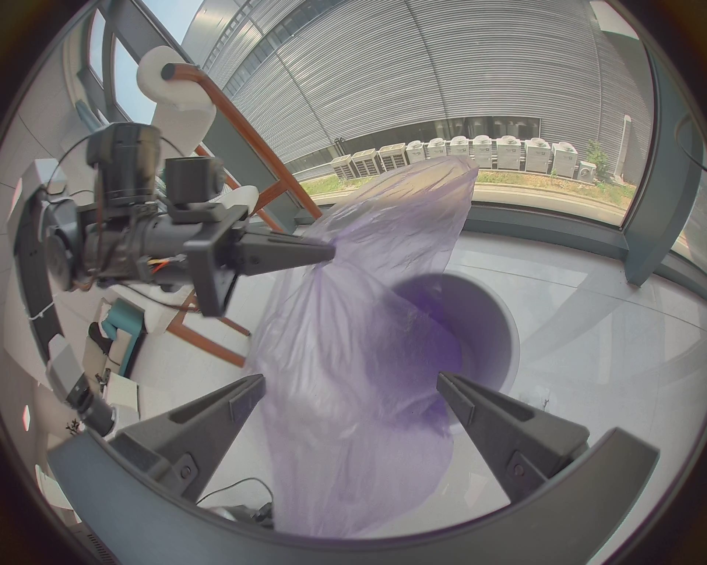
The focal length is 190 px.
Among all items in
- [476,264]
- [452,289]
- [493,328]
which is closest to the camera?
[493,328]

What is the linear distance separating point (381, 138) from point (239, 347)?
0.987 metres

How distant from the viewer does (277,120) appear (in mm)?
586

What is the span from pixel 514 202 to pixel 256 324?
3.582 feet

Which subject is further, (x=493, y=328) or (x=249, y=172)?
(x=249, y=172)

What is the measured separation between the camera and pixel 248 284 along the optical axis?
986 mm

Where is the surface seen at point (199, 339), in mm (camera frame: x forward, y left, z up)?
(306, 300, -110)

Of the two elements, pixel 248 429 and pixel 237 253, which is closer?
pixel 237 253

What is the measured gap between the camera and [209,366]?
771mm

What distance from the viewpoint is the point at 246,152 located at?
722 millimetres

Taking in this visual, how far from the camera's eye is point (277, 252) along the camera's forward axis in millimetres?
133

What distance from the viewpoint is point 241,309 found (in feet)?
2.940

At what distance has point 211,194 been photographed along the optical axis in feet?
0.330

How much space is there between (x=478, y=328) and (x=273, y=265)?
0.309m

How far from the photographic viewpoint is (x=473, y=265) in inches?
19.61

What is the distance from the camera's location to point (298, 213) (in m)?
1.035

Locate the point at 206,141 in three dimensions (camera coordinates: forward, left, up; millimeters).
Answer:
(598, 649, 635)

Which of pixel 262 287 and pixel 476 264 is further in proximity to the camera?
pixel 262 287

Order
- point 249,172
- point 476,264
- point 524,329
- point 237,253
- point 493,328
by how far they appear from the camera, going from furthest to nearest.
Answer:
point 249,172 > point 476,264 > point 524,329 > point 493,328 > point 237,253

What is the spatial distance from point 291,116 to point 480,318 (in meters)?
0.850

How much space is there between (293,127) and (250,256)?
0.767m

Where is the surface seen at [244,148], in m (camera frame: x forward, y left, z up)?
(0.708, 0.503, 0.633)

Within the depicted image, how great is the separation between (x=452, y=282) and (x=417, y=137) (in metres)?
0.499
